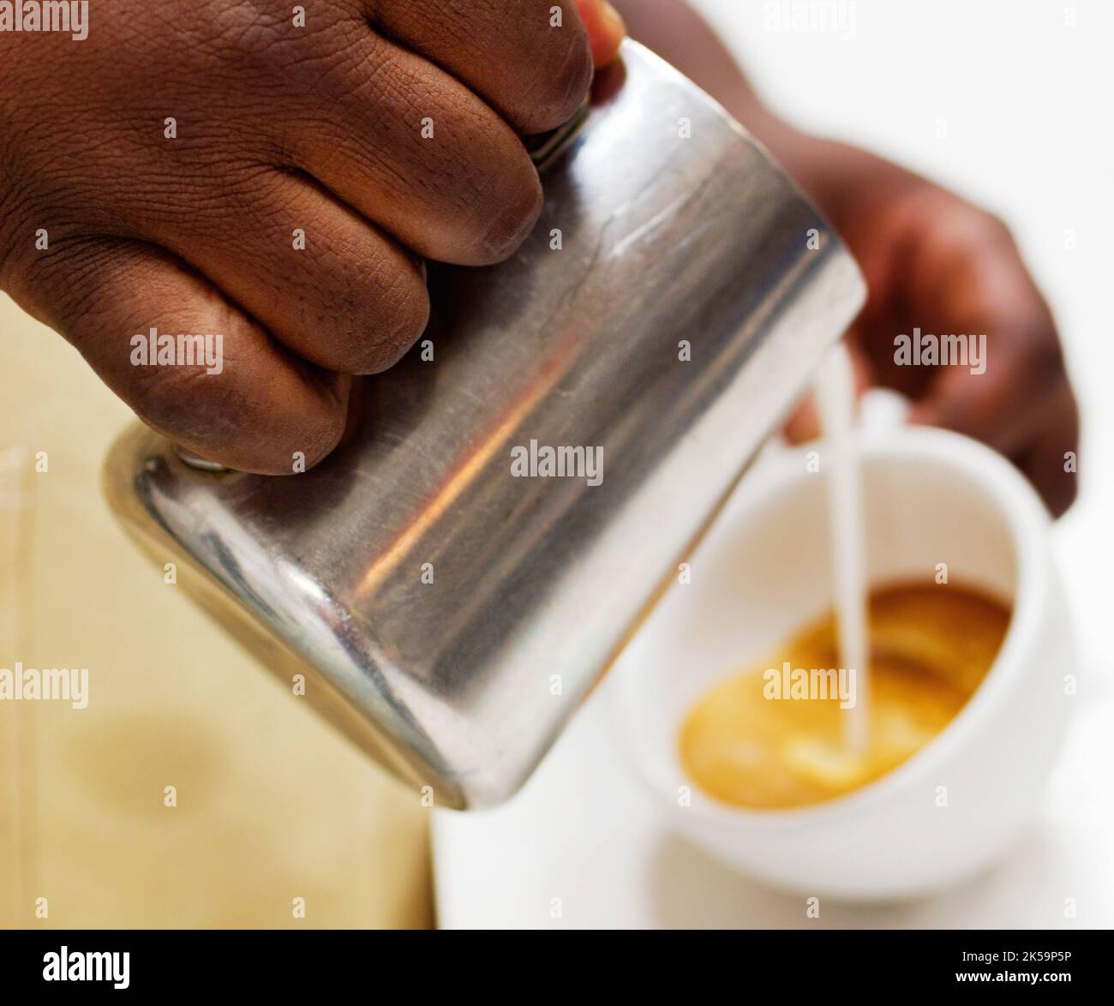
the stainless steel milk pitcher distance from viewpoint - 28 cm
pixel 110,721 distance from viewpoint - 40 cm
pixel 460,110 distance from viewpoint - 27 cm
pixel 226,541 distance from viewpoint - 28 cm
